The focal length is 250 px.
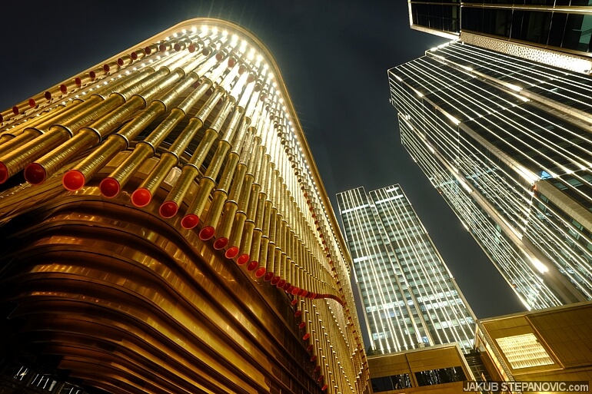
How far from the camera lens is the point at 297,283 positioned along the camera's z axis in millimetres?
4621

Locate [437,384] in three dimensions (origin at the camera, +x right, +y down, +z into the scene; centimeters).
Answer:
(878, 1167, 1562)

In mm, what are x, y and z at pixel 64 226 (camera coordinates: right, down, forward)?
(-2718, 343, 2943)

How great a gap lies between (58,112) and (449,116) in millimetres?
56033

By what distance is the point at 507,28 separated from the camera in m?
17.4

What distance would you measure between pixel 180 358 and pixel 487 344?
2013 cm

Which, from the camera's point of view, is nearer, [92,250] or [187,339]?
[92,250]

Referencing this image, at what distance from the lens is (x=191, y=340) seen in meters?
3.49

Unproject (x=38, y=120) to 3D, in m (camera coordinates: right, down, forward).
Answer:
(-3.14, -0.94, 3.07)

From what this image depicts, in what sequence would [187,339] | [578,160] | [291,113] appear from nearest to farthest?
1. [187,339]
2. [291,113]
3. [578,160]

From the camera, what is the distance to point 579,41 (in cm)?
1270

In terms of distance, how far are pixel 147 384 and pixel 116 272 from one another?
165 cm

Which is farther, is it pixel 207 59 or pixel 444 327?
pixel 444 327

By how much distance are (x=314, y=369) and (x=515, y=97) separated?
2119 inches

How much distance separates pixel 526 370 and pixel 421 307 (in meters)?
63.3

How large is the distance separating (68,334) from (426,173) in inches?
3449

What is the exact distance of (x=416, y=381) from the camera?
16172 millimetres

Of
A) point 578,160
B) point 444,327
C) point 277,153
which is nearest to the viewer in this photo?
point 277,153

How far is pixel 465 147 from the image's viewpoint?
45.9m

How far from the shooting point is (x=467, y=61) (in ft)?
188

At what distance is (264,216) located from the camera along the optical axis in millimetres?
4508

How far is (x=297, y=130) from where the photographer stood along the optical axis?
1137cm
